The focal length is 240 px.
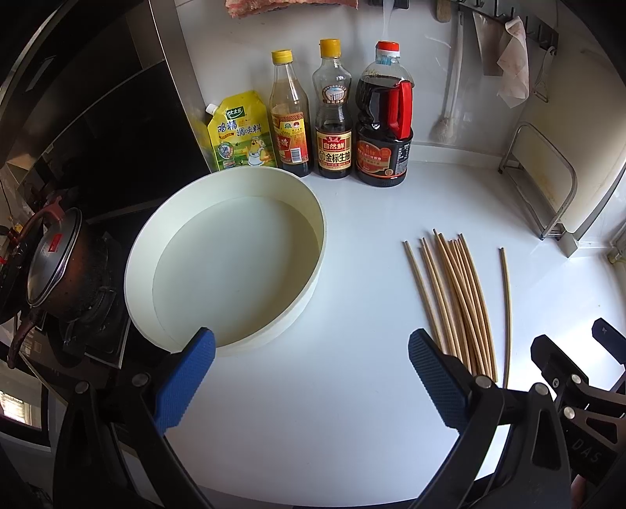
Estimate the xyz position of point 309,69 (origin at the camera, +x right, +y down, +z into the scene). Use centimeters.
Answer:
(-0.6, -33.6, 32.0)

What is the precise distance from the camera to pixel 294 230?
0.345m

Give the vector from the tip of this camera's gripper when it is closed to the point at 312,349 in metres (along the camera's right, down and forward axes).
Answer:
(0.000, 0.070, 0.143)

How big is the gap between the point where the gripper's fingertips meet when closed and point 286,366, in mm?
163

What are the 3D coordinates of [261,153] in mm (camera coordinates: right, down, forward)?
(-101, -215, 433)

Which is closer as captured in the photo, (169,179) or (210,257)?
(210,257)

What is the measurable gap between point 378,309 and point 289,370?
134 mm

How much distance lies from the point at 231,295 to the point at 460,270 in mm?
325

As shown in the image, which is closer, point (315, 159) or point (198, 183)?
point (198, 183)

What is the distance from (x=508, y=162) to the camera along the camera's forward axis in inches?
16.04

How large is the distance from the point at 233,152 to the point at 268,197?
0.148m

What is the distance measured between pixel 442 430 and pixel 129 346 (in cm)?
45.9

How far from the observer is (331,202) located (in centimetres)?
40.4

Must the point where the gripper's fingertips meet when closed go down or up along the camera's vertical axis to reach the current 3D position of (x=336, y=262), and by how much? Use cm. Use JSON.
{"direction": "up", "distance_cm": 3.5}

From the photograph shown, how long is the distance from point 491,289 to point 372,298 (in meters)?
0.193

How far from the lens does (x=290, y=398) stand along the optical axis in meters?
0.242

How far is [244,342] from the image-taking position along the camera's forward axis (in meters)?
0.203

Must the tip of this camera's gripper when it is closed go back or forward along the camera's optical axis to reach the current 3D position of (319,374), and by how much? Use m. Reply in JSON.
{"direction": "forward", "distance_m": 0.125}

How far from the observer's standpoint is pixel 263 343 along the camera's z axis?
10.11 inches

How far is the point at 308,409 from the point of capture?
0.766 feet

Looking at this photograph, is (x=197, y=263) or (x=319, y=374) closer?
(x=319, y=374)

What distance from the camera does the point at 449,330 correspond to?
263 millimetres

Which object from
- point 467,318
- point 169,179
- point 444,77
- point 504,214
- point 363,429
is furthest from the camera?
point 169,179

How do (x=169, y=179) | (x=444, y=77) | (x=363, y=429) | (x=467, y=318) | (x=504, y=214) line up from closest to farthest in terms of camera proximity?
(x=363, y=429) → (x=467, y=318) → (x=444, y=77) → (x=504, y=214) → (x=169, y=179)

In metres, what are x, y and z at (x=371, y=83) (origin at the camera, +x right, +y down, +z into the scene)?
(0.085, -0.260, 0.272)

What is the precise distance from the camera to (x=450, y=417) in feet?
0.204

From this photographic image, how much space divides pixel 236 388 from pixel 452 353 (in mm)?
268
